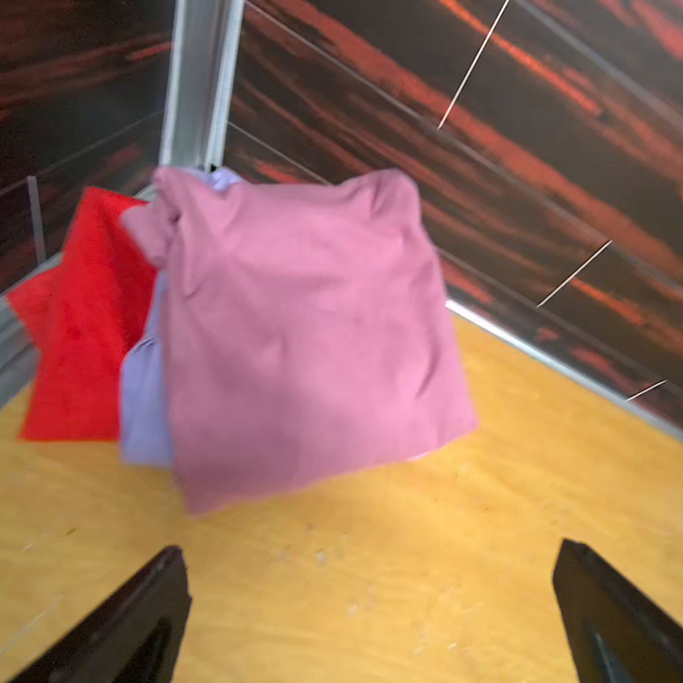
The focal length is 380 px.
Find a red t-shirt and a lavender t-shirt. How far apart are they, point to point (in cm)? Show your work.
Red t-shirt: pixel (78, 320), depth: about 22.0 cm
Lavender t-shirt: pixel (141, 402), depth: about 20.6 cm
Difference across the image: about 6.1 cm
Depth difference = 22.0 - 20.6 = 1.4 cm
Distance = sqrt(difference across the image^2 + depth difference^2) = sqrt(6.1^2 + 1.4^2) = 6.3 cm
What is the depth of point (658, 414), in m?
0.576
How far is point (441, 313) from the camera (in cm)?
25.7
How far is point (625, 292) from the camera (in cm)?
46.0
